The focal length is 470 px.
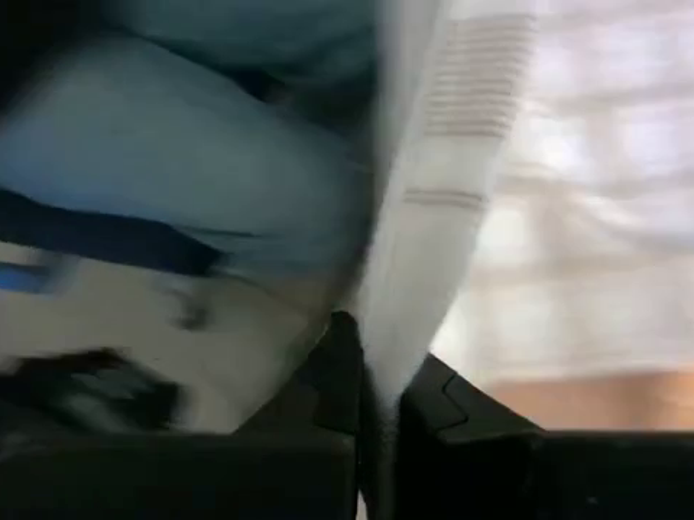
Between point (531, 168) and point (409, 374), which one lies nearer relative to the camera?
point (409, 374)

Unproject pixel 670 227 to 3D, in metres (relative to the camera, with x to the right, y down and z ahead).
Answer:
(0.265, -0.027, 0.392)

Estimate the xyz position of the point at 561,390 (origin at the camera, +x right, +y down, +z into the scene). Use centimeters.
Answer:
(17.3, 10.6, 38.4)

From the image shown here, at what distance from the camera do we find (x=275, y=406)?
0.065 meters

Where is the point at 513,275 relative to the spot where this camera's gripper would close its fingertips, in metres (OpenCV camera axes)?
(0.131, -0.006, 0.282)

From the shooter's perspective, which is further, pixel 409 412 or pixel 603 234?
pixel 603 234

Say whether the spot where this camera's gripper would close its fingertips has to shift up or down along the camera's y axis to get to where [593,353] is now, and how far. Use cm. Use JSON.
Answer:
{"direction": "down", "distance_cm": 5.7}

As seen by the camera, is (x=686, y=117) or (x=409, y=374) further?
(x=686, y=117)

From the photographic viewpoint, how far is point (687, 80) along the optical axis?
0.402 m

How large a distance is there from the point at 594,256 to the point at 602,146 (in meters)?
0.093

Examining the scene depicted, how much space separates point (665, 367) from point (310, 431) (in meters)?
0.407

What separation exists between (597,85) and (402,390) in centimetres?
42.3

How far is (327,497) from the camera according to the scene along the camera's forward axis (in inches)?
1.46

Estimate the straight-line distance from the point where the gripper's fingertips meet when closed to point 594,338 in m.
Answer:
0.342

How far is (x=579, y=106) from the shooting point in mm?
402

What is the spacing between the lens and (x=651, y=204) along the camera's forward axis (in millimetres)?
394

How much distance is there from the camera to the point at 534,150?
40.0 cm

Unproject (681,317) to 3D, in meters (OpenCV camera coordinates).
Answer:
(0.258, 0.044, 0.369)

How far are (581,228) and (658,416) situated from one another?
156 mm

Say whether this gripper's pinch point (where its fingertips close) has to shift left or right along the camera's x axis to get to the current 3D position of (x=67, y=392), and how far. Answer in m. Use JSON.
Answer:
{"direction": "left", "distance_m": 0.240}

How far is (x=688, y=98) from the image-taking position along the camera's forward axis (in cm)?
40.1

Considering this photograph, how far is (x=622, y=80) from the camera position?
0.403 m

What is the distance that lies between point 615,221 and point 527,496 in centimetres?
41.4

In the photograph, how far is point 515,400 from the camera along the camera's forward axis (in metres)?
0.383

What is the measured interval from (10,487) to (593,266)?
0.423 m
